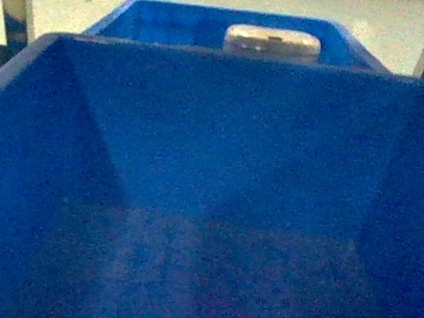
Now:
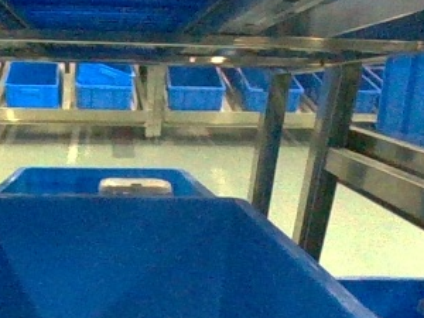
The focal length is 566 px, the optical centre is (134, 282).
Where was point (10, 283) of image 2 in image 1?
[97, 157]
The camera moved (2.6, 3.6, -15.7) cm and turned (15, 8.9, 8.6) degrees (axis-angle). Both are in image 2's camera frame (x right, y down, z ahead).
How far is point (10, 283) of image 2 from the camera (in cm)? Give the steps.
In image 1: (97, 157)
Lens distortion: small
With the camera's turn undone = (97, 157) rotated by (-15, -8.9, -8.6) degrees = (1, 319)
Disparity in y = 319 - 283 = 36 px
Pixels from centre = 319 - 282 = 37 px
Depth = (focal length × move down - pixels from centre × move ahead) / disparity = (566 × 3.6 - 37 × (-15.7)) / 36 = (2037.6 - (-580.9)) / 36 = 2618.5 / 36 = 72.7 cm
